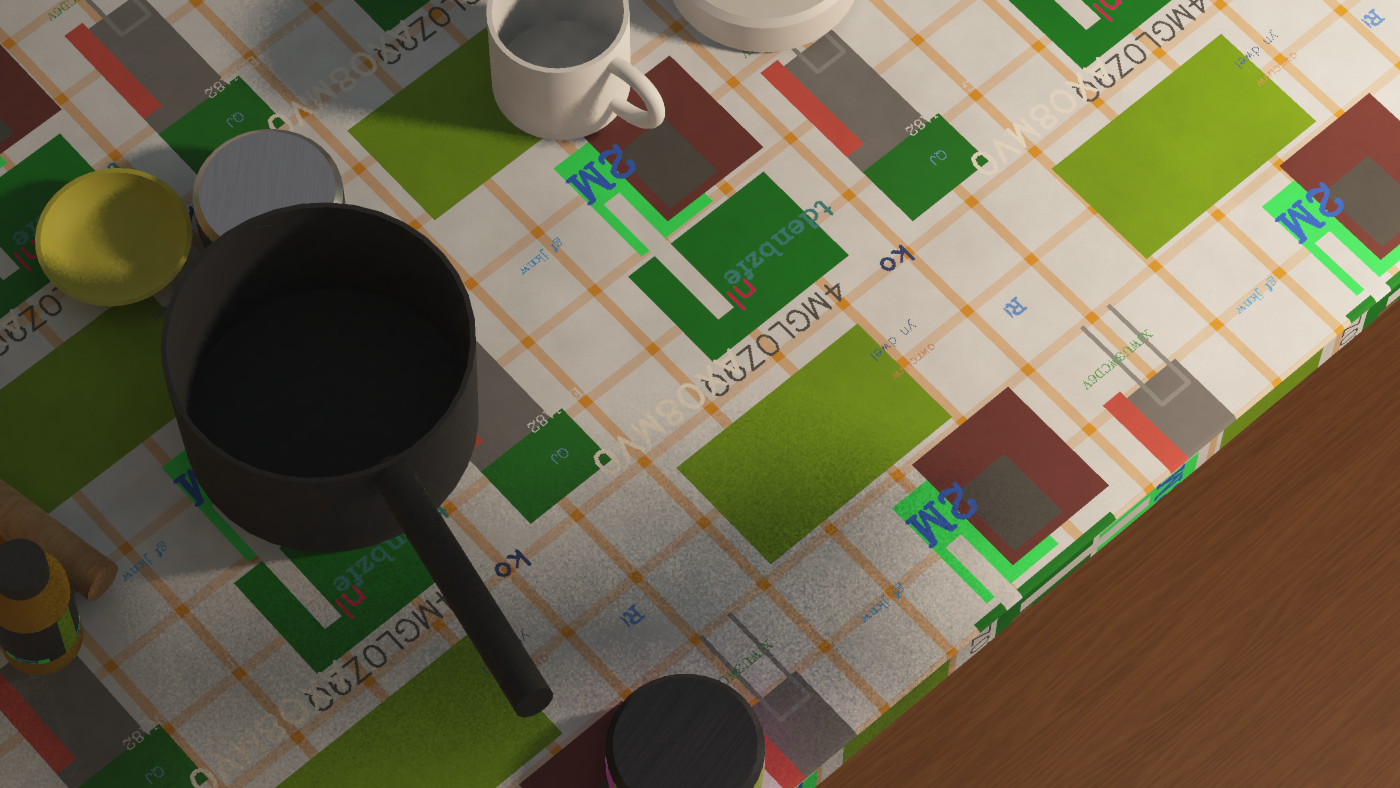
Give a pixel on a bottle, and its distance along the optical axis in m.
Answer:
(36, 610), 2.393 m

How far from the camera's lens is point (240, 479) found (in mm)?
2425

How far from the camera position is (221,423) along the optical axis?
8.267 feet

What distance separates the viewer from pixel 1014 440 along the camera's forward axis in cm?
252.1

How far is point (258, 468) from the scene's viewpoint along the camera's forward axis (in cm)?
250.8

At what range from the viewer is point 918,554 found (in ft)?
8.168

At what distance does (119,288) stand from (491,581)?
0.279m

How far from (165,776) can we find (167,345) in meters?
0.232

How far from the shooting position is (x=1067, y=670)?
326.9cm

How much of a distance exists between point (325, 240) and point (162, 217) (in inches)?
4.66

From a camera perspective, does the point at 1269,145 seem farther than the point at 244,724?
Yes

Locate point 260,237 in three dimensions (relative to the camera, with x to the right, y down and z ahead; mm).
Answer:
(-242, -86, 2490)

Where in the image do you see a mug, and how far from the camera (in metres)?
[566,67], 2.622 metres

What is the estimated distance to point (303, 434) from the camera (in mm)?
2517

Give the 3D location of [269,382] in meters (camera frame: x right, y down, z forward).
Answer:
(-0.241, -0.006, 2.531)

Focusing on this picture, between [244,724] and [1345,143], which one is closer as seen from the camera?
[244,724]

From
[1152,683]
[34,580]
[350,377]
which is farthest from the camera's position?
[1152,683]

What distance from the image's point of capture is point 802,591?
2.480 meters

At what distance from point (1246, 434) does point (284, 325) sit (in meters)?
1.031
